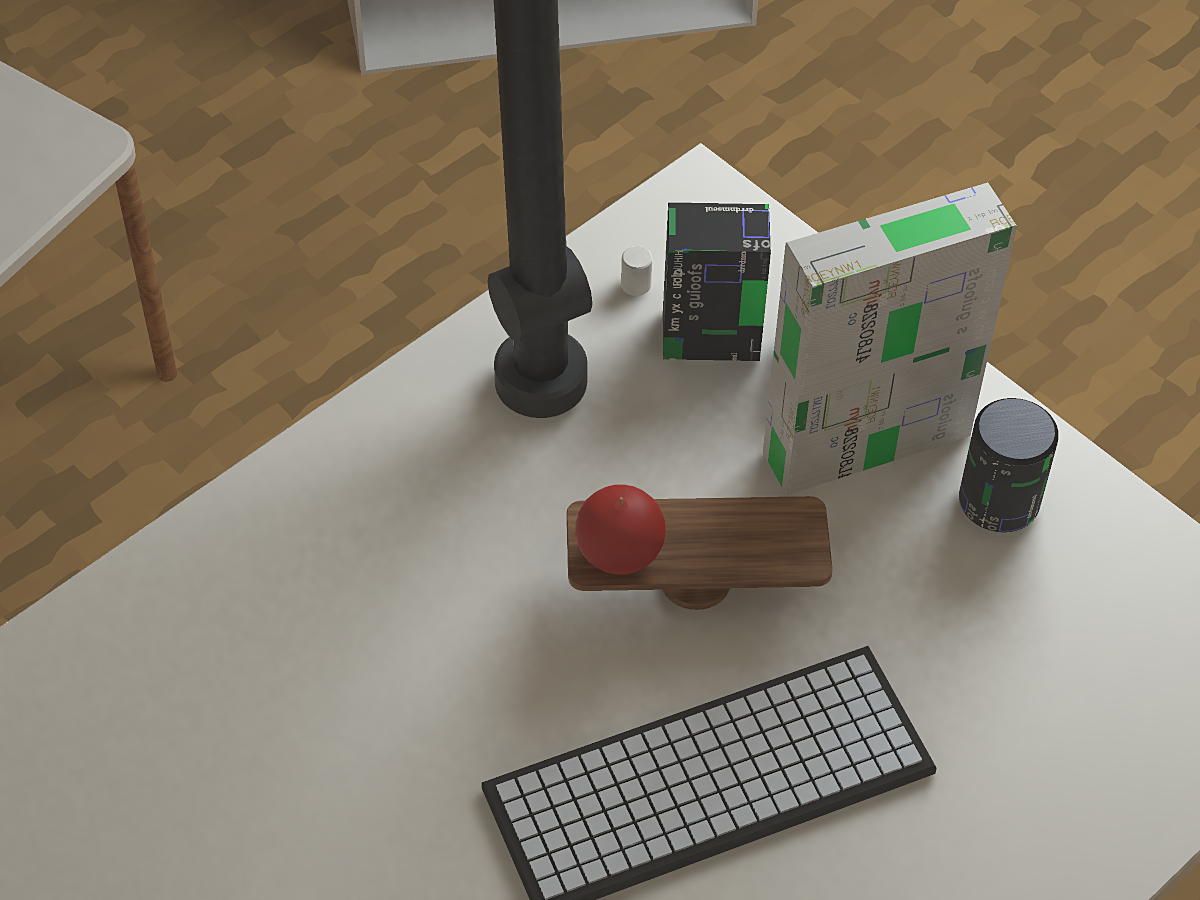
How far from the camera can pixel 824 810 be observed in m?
2.01

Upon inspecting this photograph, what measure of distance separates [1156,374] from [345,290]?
3.806ft

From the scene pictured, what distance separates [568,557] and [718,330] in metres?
0.30

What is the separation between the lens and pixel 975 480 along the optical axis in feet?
7.07

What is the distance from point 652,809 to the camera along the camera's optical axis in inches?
79.02

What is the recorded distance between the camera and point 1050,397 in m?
3.40

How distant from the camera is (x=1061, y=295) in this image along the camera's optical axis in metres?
3.51

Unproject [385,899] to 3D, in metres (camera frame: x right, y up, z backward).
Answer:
(-0.174, -0.364, -1.971)

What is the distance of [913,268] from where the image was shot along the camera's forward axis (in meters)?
2.02

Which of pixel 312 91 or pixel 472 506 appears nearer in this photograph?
pixel 472 506

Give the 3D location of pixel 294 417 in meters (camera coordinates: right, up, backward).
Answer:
(-0.423, 0.045, -3.367)

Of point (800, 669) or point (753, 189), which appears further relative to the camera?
point (753, 189)

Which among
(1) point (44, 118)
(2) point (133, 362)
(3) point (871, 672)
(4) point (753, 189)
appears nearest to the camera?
(3) point (871, 672)

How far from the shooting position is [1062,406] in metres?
3.39

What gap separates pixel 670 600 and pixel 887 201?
5.254 ft

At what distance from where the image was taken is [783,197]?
362.2 cm

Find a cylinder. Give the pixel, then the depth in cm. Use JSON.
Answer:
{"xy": [636, 271], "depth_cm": 232.5}

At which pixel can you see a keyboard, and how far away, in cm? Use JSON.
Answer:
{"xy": [706, 779], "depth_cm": 202.1}

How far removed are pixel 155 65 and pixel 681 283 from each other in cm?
178.7
